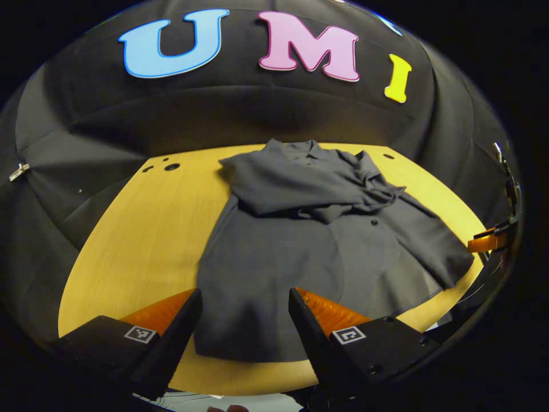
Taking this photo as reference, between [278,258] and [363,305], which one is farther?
[278,258]

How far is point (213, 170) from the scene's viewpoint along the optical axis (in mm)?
478

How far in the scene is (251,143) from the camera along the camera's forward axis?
636 mm

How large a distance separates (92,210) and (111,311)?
0.587 metres

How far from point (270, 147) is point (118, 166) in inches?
23.05

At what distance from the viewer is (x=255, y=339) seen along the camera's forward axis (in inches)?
5.88

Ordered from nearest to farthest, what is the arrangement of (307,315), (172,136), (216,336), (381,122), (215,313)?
(307,315) < (216,336) < (215,313) < (172,136) < (381,122)

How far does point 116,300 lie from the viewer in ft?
0.512

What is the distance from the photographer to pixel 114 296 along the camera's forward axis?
0.526ft

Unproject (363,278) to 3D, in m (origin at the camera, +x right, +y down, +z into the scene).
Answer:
(0.129, 0.111, 0.215)

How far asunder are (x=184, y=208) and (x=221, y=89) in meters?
0.414

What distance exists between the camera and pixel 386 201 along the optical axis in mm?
282

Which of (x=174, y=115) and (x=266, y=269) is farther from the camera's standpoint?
(x=174, y=115)

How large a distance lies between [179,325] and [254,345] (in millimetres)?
120

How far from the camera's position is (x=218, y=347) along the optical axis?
0.135 metres

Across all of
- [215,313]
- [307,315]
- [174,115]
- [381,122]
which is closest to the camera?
[307,315]

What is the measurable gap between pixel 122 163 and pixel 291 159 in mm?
624

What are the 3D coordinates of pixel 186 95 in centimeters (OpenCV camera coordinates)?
(-24.5, -38.3, 40.7)

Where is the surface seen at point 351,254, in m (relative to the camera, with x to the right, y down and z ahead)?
(0.118, 0.080, 0.248)

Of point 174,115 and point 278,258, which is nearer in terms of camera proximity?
point 278,258

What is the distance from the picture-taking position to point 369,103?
53.5 cm

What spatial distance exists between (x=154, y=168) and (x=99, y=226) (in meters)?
0.306

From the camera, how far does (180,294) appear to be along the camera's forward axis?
0.113 m
